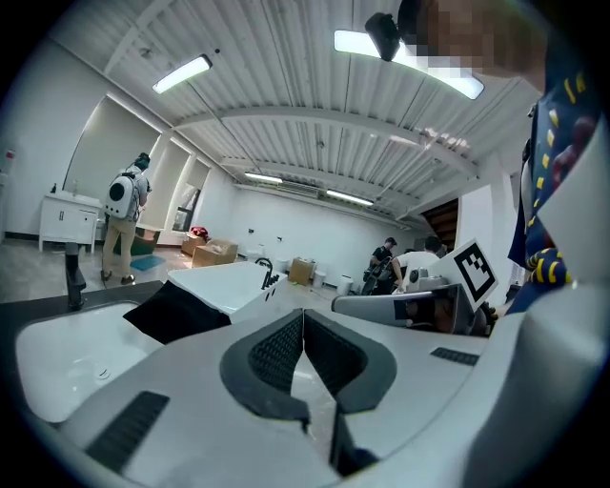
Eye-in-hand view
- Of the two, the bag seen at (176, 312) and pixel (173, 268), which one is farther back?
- It's pixel (173, 268).
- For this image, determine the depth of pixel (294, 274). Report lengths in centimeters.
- Around 414.9 cm.
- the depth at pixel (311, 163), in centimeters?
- Roughly 311.0 cm.
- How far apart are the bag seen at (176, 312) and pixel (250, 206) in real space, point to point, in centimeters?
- Close to 518.5 cm.
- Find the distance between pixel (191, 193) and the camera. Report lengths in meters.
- About 3.598 m.
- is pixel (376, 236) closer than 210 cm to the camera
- no
